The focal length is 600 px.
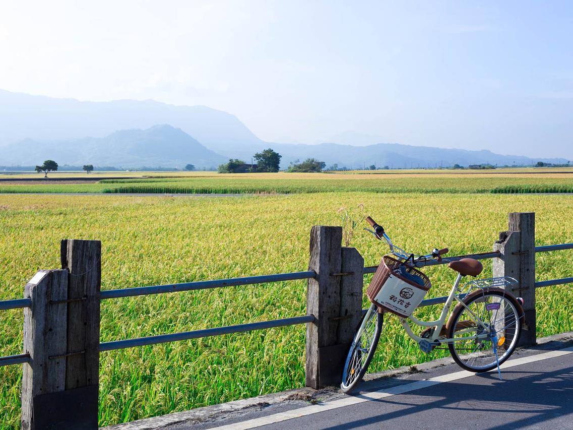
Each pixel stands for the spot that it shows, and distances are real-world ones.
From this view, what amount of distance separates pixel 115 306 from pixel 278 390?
370 cm

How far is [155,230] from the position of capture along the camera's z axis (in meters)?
19.4

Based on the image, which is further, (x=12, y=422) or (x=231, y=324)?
(x=231, y=324)

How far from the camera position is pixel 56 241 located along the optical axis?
16750mm

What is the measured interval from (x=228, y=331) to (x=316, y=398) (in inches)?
35.0

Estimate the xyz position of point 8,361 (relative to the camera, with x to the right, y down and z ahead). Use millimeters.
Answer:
(-1702, 899, 3663)

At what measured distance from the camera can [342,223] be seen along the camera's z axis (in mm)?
22126

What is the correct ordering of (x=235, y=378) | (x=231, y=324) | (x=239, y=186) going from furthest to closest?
1. (x=239, y=186)
2. (x=231, y=324)
3. (x=235, y=378)

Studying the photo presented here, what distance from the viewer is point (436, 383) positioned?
5.08 meters

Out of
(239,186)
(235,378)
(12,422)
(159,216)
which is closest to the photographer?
(12,422)

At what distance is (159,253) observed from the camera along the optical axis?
13.9 metres

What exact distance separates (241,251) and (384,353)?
7819 millimetres

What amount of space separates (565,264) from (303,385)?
8.37 meters

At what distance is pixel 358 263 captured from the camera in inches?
199

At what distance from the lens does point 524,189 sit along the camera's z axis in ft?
172

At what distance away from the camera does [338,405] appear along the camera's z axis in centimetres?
458

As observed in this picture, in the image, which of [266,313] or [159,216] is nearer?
[266,313]

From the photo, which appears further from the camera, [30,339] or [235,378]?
[235,378]

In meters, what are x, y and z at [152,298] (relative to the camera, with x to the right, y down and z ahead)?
(-1.96, 1.23, 8.76)

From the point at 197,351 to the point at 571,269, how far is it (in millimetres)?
8171

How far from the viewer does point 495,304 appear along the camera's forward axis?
542cm

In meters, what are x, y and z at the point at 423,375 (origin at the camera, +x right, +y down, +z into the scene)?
(1.22, 1.44, 5.32)

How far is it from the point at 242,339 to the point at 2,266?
7.42 m
